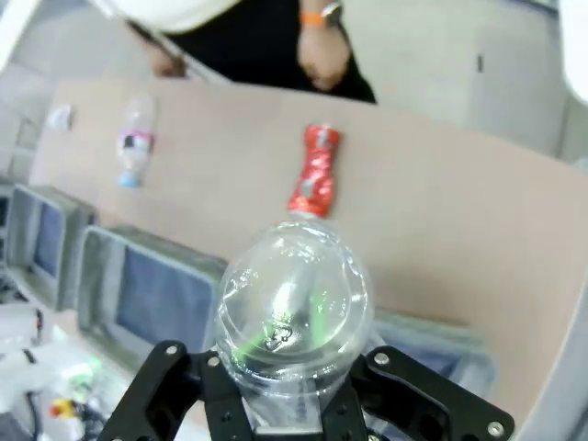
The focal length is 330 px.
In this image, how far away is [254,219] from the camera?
0.493 metres

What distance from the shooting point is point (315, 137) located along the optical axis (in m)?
0.418

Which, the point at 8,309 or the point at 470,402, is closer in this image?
the point at 470,402

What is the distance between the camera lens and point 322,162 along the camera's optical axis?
0.421 meters

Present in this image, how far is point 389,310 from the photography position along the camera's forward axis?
1.380 ft

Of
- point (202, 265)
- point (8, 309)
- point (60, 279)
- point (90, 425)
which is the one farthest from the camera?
point (8, 309)

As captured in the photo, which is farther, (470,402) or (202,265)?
(202,265)

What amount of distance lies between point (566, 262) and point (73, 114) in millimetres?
1024

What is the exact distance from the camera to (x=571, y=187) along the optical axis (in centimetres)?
34.9

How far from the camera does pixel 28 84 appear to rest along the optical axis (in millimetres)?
2335

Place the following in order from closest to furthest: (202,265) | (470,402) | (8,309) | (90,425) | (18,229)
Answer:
(470,402), (202,265), (18,229), (90,425), (8,309)

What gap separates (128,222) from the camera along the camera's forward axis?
1.889 feet

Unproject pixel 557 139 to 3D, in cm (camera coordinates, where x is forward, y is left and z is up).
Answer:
(106.6, -112.0, 38.1)

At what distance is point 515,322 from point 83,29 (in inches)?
129.65

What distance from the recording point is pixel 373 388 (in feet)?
0.317

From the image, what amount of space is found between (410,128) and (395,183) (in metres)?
0.081

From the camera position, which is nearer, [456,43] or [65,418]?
[65,418]

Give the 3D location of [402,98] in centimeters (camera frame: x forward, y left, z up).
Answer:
(129.2, -46.4, 55.0)

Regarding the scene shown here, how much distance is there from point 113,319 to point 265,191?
38.9 centimetres

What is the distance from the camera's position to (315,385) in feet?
0.284

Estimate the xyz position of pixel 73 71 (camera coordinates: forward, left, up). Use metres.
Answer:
(2.052, 1.751, 1.258)

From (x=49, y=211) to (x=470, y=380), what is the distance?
35.34 inches

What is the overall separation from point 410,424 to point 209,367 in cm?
6.7
